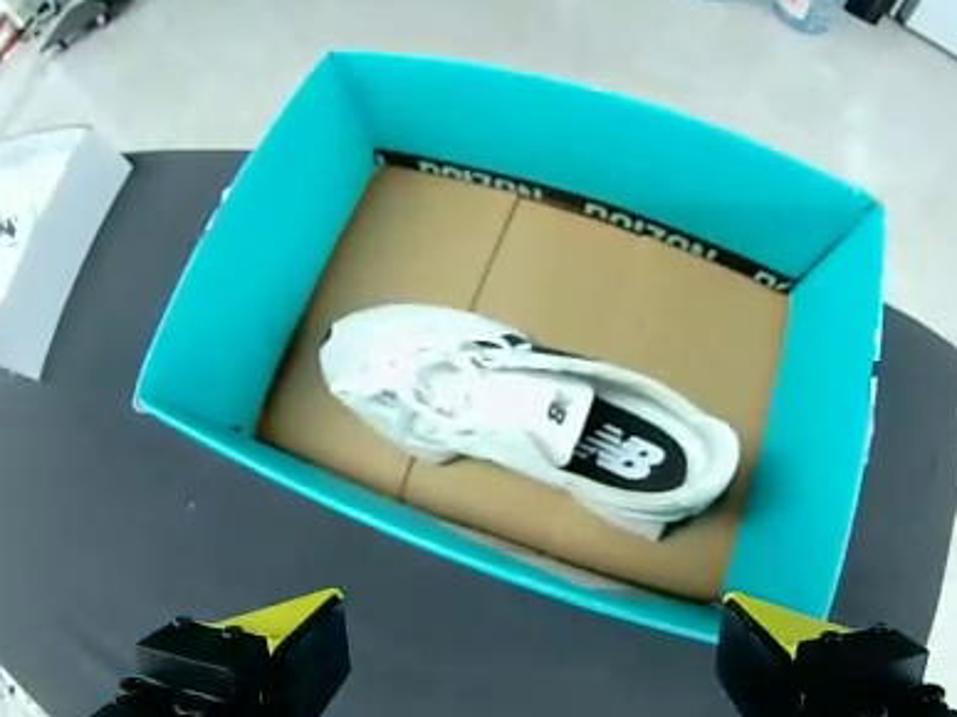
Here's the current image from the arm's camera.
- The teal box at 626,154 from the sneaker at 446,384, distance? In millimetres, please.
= 202
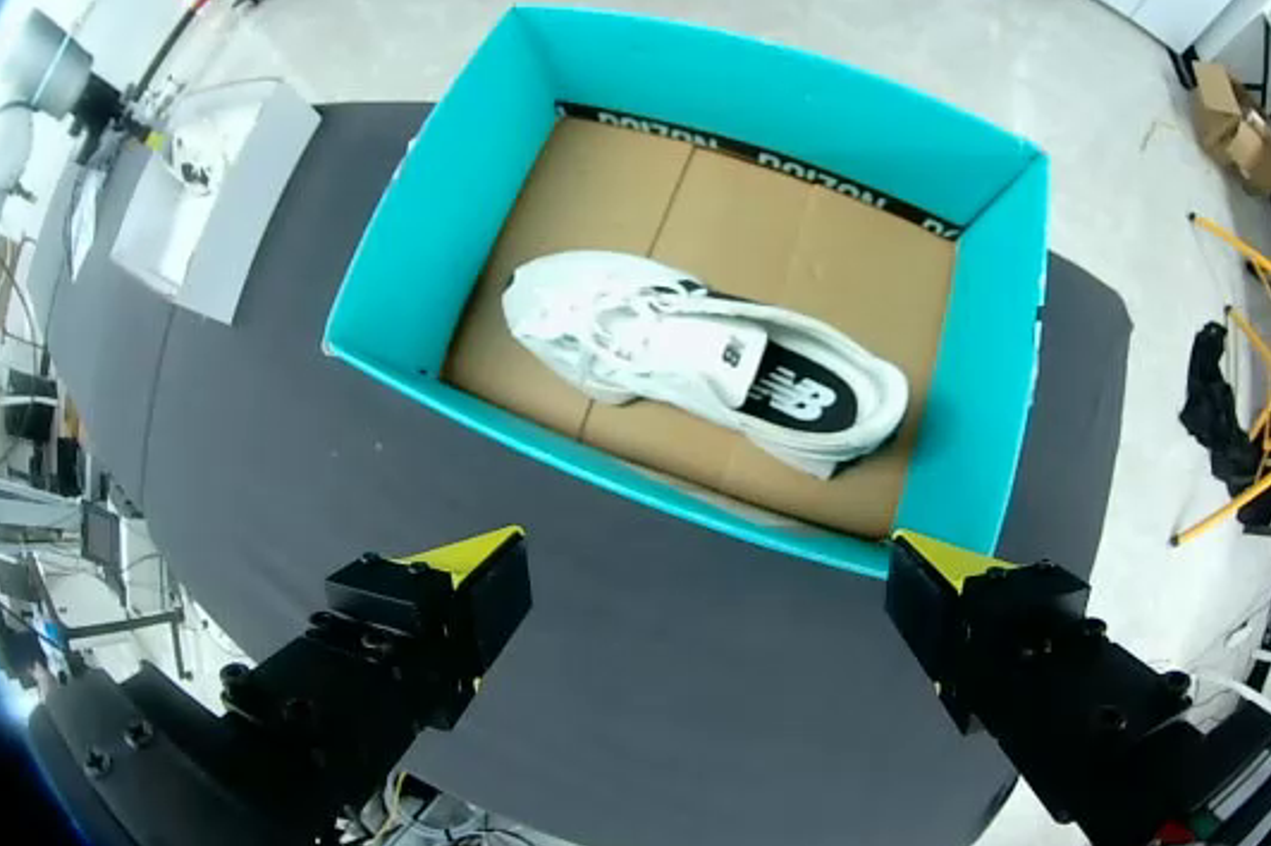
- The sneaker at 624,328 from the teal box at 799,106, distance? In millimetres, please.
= 202
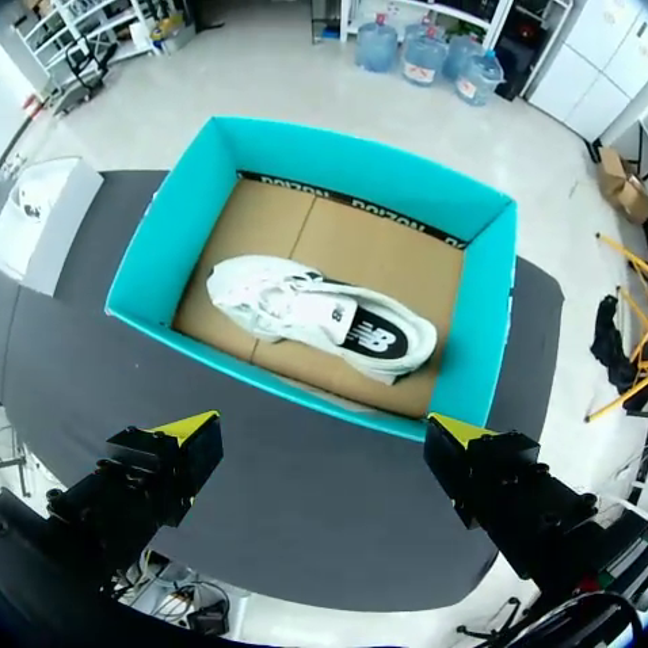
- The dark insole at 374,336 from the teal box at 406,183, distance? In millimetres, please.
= 197
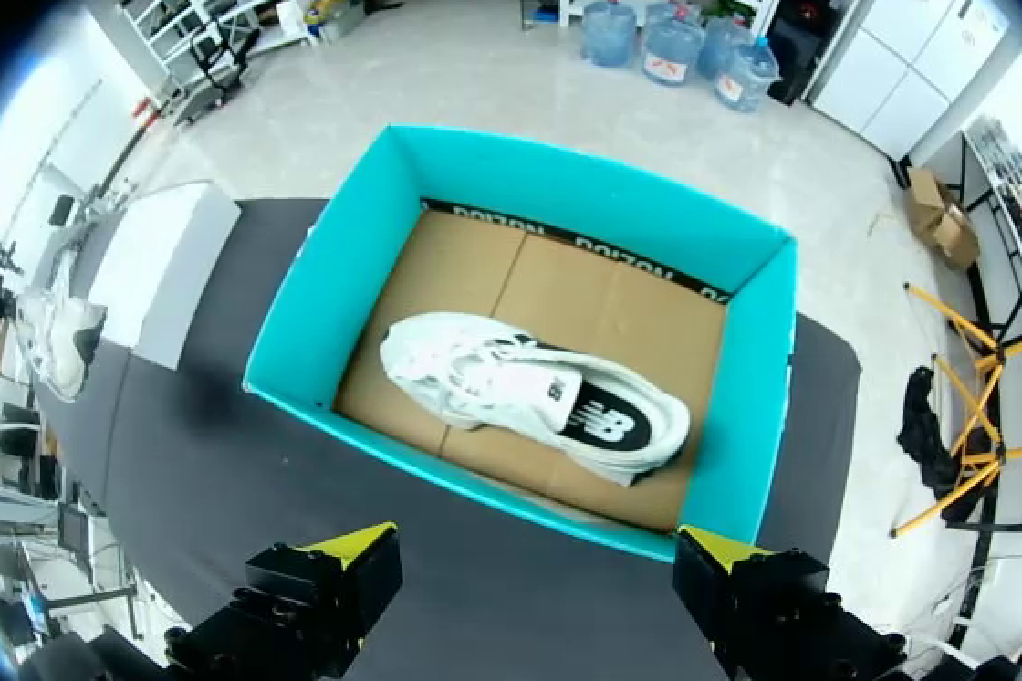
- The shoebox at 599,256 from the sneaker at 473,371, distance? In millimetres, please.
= 215
